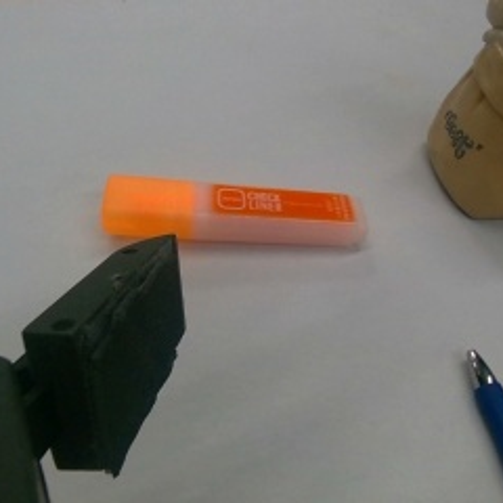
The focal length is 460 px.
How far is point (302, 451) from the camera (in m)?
0.156
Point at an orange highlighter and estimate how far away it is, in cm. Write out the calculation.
Location: (204, 212)
Endpoints: (104, 203), (365, 226)
Apparent span = sqrt((365 - 104)^2 + (226 - 203)^2) = 262 px
Actual span: about 11.2 cm
Depth = focal length * actual span / apparent span = 460 * 11.2 / 262 = 19.7 cm
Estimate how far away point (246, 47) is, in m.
0.316
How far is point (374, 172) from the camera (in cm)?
26.1
